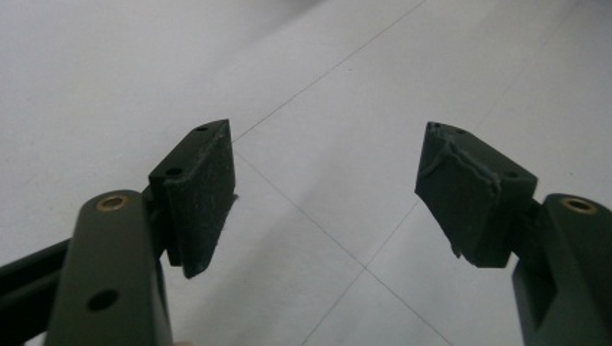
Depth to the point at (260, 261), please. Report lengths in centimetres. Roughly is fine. Looks like 14 centimetres.
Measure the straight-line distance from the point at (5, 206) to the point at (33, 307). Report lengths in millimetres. Looks like 119 millimetres.
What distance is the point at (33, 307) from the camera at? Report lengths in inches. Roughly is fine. Depth: 2 inches.
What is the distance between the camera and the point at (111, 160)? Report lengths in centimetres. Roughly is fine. Maybe 16 centimetres.
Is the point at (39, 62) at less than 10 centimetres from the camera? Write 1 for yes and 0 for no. 0
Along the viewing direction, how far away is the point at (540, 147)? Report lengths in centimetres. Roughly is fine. 18 centimetres from the camera.
